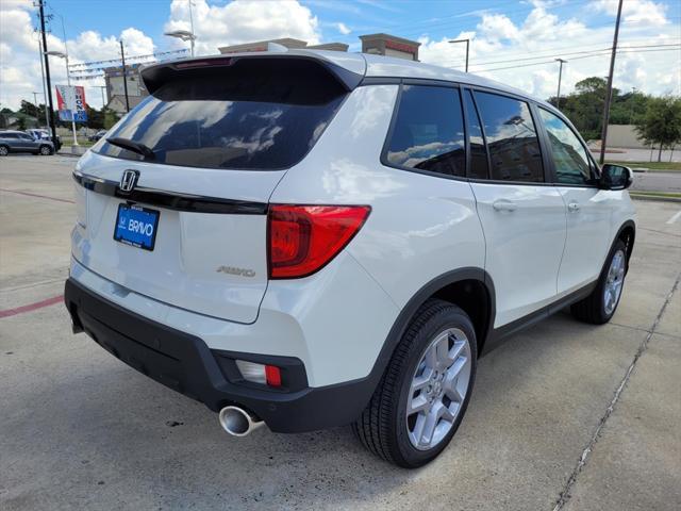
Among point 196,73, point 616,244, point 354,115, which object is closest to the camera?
point 354,115

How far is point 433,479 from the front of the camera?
2.51m

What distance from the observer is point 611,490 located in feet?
8.08

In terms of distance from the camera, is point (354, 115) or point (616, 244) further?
point (616, 244)

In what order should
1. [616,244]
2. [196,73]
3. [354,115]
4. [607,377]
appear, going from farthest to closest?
[616,244] → [607,377] → [196,73] → [354,115]

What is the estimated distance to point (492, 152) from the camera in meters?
2.86

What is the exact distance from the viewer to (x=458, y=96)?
2.74 m

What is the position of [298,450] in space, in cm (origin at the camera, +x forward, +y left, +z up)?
(270, 21, -97)

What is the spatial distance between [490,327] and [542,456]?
678 mm

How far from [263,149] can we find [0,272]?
15.6 feet

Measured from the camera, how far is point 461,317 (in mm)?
2547

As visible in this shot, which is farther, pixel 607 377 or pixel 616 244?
pixel 616 244

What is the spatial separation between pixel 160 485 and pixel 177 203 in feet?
4.17

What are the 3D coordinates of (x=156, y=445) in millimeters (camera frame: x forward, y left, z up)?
(2680, 909, -941)

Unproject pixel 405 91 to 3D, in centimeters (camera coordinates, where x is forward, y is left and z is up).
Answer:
(239, -29, 73)

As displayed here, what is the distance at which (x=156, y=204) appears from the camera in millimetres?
2117

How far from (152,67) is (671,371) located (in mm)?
3806

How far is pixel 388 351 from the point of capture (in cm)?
216

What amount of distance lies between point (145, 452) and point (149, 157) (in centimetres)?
142

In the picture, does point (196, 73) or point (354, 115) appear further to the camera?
point (196, 73)

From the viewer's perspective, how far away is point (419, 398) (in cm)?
247

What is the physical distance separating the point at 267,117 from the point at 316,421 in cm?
119

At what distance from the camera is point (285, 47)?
2.38 metres
